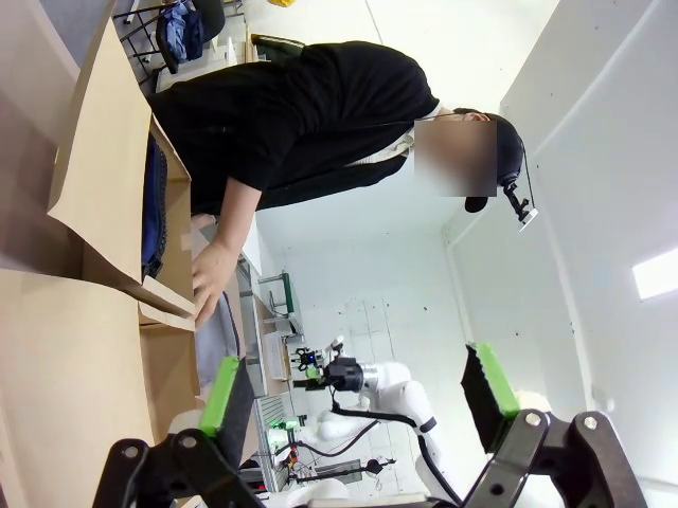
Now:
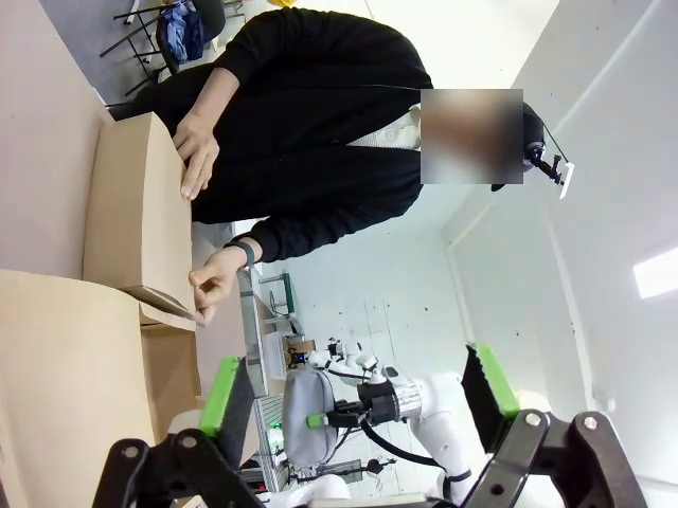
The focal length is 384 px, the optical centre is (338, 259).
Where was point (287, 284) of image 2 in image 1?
[287, 283]
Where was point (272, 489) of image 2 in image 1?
[272, 489]
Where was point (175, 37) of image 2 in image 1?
[174, 37]
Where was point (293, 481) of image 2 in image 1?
[293, 481]
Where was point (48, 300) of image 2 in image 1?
[47, 299]
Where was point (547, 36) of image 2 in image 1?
[546, 36]
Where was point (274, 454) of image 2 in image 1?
[274, 454]
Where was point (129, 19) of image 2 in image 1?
[129, 18]
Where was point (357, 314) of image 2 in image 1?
[356, 314]
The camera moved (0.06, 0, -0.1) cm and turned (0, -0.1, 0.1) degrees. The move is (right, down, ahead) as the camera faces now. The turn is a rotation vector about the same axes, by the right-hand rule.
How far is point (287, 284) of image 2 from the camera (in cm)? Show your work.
Match in image 1: (287, 283)
Lens distortion: small
Without the rotation = (287, 283) rotated by (0, 0.1, -0.1) degrees = (288, 283)
Parallax in x = 288 - 287 = 1 px, too small to triangulate
Estimated depth ~ 227.1 cm
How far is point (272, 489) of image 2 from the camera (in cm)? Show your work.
Match in image 1: (272, 489)
Lens distortion: too large to triangulate
Estimated depth ~ 179.9 cm
